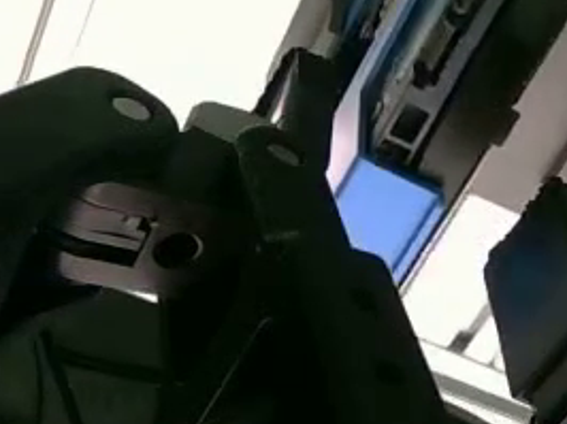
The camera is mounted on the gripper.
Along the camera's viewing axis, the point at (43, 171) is 3.5 inches out.
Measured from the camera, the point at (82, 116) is 3.9 inches away.
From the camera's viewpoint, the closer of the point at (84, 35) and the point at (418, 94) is the point at (418, 94).
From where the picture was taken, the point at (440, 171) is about 6.9 inches away.
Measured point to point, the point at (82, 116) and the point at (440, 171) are 3.7 inches apart.
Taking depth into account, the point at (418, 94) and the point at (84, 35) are 7.8 inches apart.
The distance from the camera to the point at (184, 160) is 4.4 inches.
